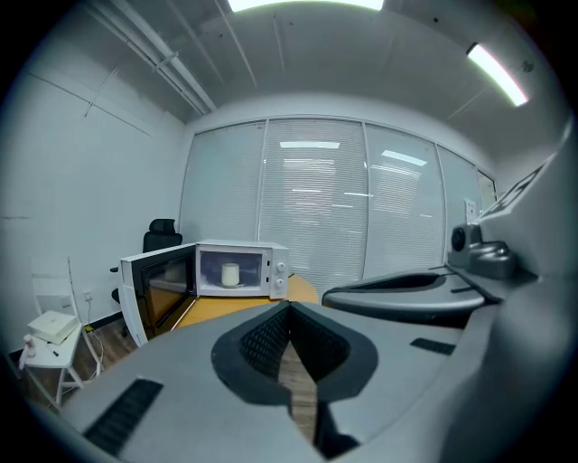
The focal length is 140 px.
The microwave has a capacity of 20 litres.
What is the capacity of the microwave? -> 20 litres
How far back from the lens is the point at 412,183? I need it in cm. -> 118.0 cm.
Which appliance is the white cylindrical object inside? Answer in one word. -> Microwave
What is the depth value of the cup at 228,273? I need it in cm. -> 60.8 cm.
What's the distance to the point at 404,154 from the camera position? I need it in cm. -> 118.8 cm.
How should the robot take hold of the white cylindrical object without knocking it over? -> Grip its sides gently and keep it upright.
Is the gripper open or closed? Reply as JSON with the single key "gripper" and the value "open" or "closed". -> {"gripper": "open"}
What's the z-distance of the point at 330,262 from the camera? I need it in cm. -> 131.3 cm.
